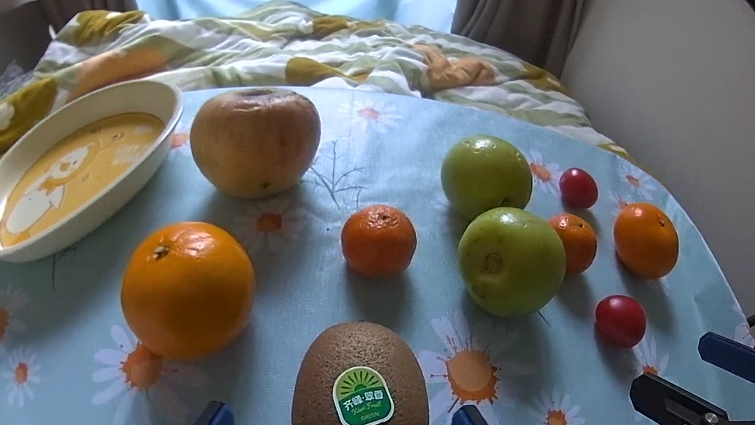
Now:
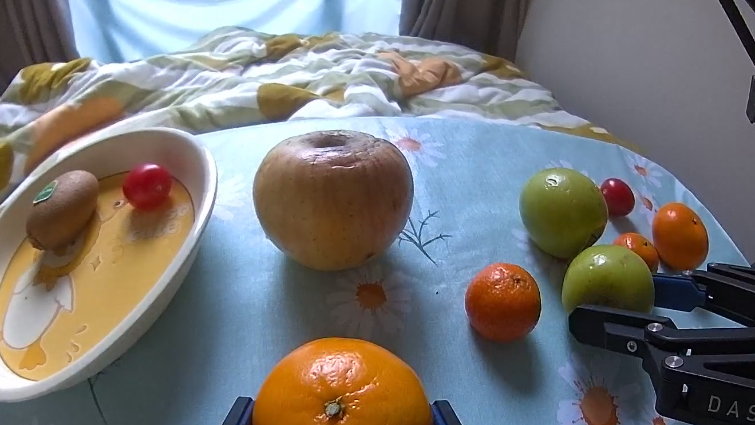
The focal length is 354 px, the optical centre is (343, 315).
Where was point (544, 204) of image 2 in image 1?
[454, 164]
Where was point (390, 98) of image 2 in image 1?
[413, 87]
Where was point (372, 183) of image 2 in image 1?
[263, 122]
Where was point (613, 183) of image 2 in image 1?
[575, 173]
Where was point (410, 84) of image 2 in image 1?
[439, 77]
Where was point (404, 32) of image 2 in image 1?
[455, 31]
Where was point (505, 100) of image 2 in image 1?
[533, 108]
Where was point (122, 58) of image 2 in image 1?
[177, 15]
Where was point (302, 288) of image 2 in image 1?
[219, 210]
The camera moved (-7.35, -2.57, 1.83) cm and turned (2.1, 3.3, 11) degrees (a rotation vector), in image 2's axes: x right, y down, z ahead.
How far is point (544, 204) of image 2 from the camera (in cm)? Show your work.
Match in image 1: (454, 164)
Lens distortion: too large to triangulate
Depth ~ 16.2 cm
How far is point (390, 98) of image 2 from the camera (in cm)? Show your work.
Match in image 1: (413, 87)
Lens distortion: too large to triangulate
Depth ~ 60.9 cm
